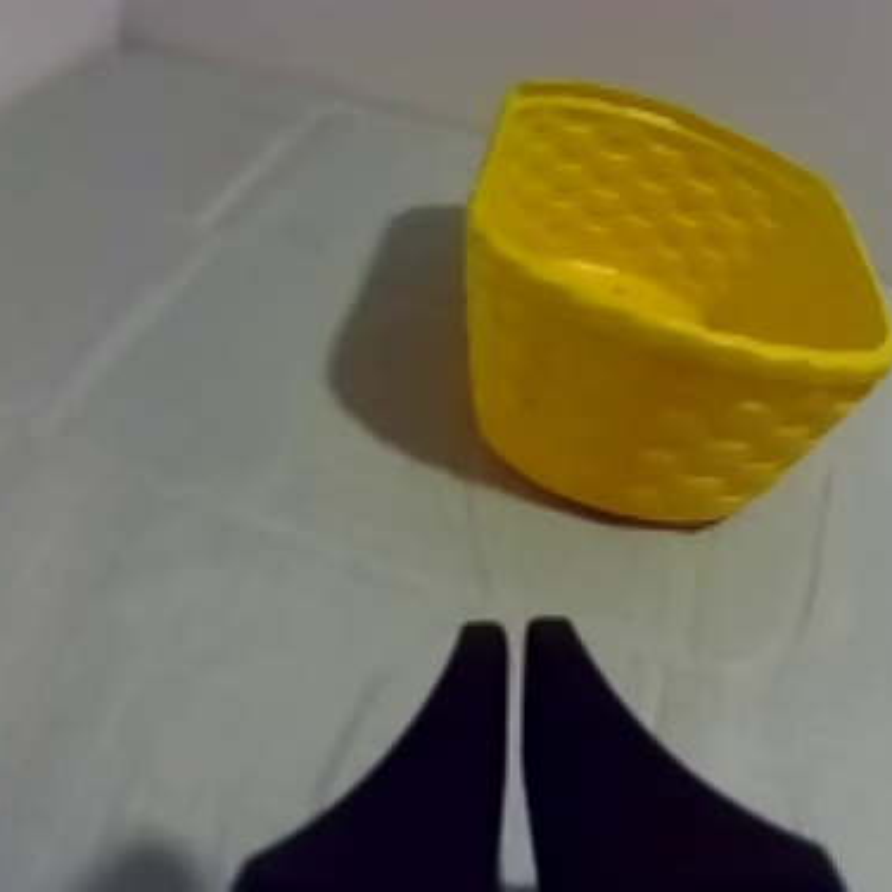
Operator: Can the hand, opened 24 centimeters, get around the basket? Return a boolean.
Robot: true
